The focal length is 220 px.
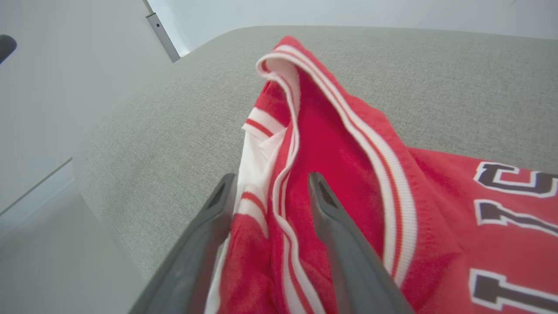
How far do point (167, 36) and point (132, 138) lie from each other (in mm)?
952

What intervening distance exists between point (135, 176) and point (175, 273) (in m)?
0.226

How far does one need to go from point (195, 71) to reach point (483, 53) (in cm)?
39.4

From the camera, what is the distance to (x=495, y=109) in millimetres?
151

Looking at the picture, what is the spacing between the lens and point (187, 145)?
0.240 m

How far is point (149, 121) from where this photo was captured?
0.987 feet

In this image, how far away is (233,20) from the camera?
2.367 ft

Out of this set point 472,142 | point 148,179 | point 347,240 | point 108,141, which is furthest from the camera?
point 108,141

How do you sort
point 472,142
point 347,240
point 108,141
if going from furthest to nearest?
point 108,141, point 472,142, point 347,240

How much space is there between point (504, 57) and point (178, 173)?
0.333m

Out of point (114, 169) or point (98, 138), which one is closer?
point (114, 169)

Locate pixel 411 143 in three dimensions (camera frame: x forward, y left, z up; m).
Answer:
(0.154, -0.096, 0.021)

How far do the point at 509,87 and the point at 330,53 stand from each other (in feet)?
0.596

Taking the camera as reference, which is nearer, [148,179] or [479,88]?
[479,88]

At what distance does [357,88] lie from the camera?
20.9cm

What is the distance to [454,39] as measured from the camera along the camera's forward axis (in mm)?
227

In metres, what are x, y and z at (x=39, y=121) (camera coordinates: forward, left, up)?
(0.639, 0.756, 0.163)

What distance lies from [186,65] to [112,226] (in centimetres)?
32.7

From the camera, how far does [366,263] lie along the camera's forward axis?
6.4cm

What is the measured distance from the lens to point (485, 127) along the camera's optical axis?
14.4cm

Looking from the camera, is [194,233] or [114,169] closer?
[194,233]

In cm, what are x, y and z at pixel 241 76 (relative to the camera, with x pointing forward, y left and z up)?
(30.4, 5.4, 13.6)

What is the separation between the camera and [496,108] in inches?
5.95
